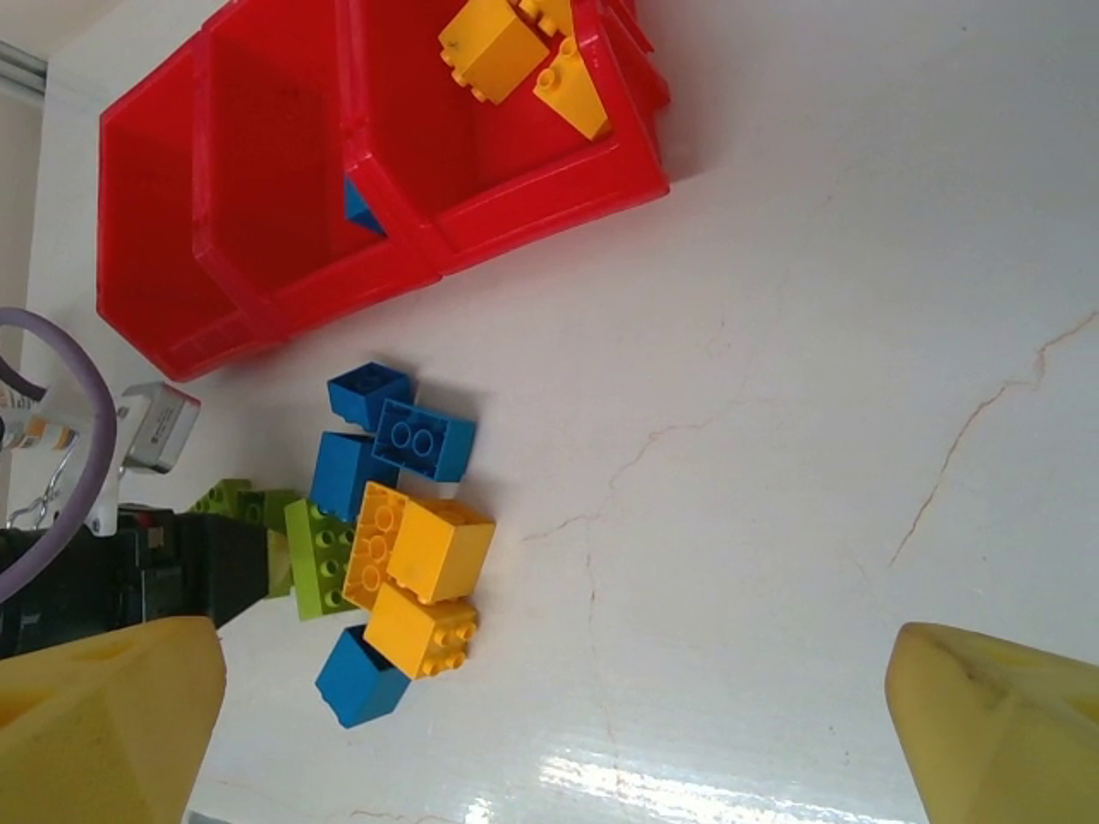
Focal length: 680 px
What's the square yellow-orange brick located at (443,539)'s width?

43 mm

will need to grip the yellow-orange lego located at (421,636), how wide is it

48 mm

